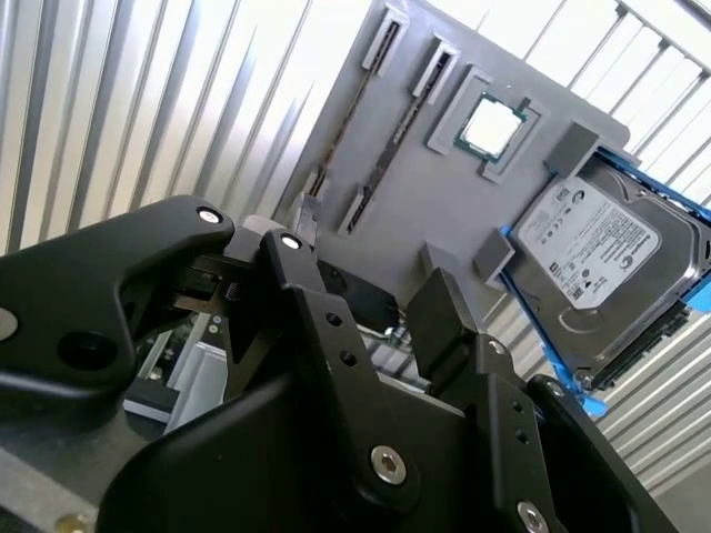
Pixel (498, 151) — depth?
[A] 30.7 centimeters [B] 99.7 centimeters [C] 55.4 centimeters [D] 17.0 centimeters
A
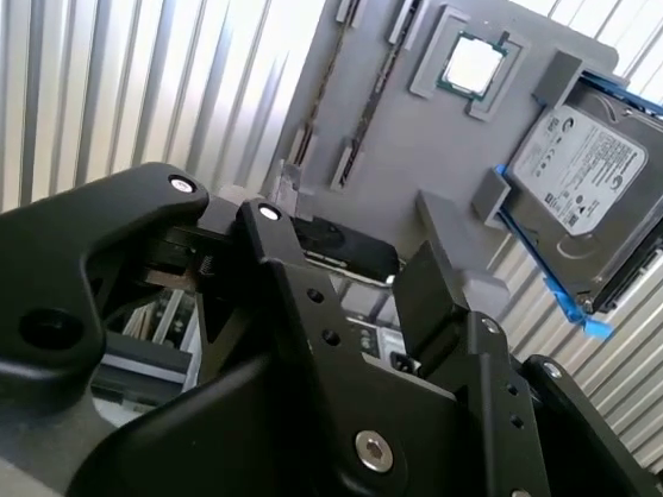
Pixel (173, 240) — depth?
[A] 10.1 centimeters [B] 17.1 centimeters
A
